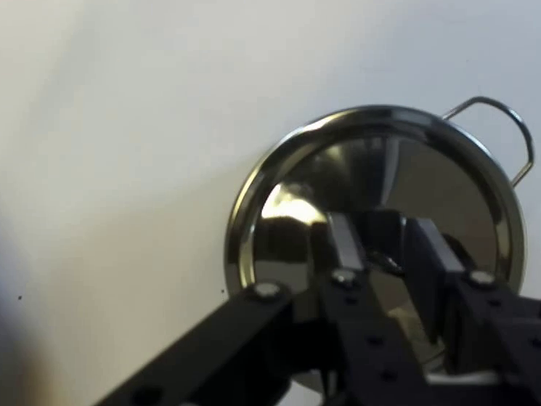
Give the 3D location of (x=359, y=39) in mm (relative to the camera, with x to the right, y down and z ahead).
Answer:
(39, -72, 232)

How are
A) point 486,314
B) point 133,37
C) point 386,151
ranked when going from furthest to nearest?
point 133,37 → point 386,151 → point 486,314

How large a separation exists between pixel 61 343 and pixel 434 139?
190 millimetres

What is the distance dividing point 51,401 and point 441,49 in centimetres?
24.3

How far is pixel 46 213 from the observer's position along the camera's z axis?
0.243 meters

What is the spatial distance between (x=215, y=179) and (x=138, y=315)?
74mm

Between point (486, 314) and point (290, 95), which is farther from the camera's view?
point (290, 95)

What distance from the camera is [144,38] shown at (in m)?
0.231

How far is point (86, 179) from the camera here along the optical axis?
0.790 feet

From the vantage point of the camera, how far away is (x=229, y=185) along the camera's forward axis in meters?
0.241

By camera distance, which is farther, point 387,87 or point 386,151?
point 387,87

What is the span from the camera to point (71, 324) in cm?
25.1

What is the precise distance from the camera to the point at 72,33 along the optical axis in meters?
0.231

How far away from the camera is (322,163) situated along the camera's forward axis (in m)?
0.199

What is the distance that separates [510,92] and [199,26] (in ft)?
0.461

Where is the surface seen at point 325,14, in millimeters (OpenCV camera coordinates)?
(24, -82, 230)

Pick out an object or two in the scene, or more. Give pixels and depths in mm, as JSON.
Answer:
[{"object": "lid", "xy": [454, 188], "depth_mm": 196}]

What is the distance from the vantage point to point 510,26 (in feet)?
0.757
